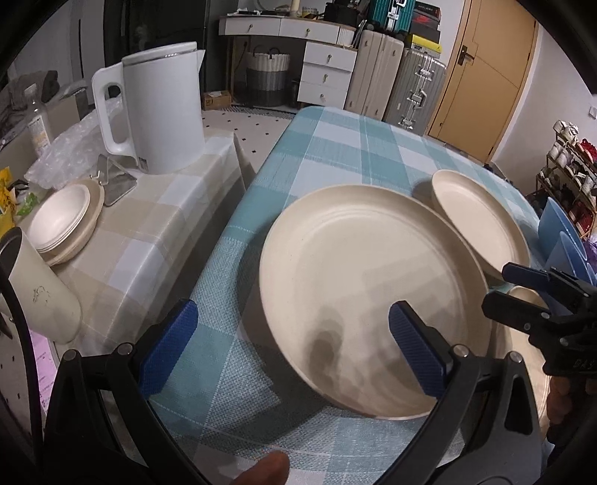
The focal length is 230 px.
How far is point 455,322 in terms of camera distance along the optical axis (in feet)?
0.549

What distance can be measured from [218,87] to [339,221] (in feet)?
6.790

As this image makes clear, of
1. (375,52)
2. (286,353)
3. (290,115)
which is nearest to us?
(286,353)

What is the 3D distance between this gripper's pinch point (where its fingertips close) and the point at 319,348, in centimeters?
5.6

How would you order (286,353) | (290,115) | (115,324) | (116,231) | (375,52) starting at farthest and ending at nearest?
1. (290,115)
2. (375,52)
3. (116,231)
4. (115,324)
5. (286,353)

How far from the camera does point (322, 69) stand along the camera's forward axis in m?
1.435

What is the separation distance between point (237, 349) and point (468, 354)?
5.52 inches

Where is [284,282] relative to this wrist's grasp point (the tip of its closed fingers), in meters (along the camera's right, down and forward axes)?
(-0.005, 0.003, 0.045)

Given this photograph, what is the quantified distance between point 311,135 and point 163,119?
0.905 feet

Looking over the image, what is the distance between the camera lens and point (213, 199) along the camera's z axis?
474 mm

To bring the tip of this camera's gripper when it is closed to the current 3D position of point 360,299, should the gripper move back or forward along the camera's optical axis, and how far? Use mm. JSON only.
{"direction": "forward", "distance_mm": 51}

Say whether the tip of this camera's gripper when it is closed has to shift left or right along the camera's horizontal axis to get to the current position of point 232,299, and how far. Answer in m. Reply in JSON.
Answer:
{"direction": "left", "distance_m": 0.045}

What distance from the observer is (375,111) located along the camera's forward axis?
1.616 meters

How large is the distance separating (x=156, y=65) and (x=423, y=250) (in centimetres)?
46.8

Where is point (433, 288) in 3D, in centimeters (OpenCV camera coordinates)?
(14.1, 5.5, 19.1)

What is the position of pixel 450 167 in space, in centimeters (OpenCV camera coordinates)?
(36.0, -14.9, 40.9)

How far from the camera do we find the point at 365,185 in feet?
0.767

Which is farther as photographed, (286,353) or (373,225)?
(373,225)

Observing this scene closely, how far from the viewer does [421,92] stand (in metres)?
1.368

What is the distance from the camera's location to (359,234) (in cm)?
22.2

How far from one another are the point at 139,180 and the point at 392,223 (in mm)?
462

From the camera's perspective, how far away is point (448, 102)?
1759mm

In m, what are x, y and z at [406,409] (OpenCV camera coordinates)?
(0.079, 0.120, 0.106)

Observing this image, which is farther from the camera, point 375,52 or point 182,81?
point 375,52

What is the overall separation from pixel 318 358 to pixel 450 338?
12.7 cm

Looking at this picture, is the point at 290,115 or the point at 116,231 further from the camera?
the point at 290,115

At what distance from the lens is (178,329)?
8.6 cm
